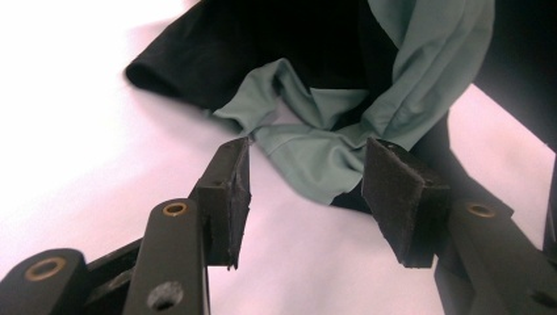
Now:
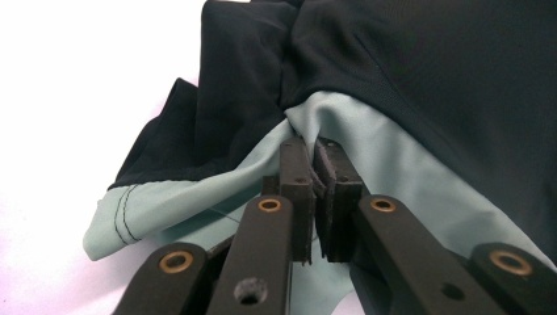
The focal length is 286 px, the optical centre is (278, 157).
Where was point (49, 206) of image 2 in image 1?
out of view
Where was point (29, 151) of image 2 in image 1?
out of view
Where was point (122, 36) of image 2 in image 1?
out of view
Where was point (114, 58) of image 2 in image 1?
out of view
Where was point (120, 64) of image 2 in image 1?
out of view
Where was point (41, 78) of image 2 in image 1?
out of view
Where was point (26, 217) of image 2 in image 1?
out of view
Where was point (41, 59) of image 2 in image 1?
out of view
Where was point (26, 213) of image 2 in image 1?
out of view
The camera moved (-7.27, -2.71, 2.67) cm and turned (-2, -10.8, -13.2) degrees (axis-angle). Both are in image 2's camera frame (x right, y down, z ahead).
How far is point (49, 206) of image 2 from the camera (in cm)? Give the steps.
Match in image 1: out of view, so can't triangulate
Depth: about 12.8 cm
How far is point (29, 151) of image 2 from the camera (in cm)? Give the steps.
Match in image 1: out of view, so can't triangulate
Depth: about 13.5 cm
